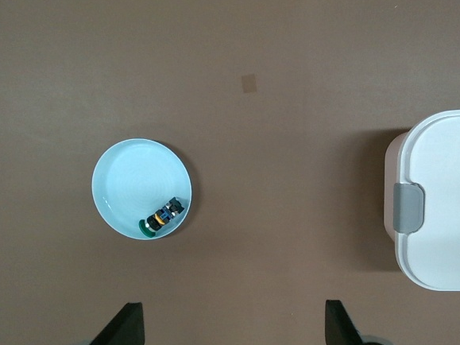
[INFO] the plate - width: 18 cm
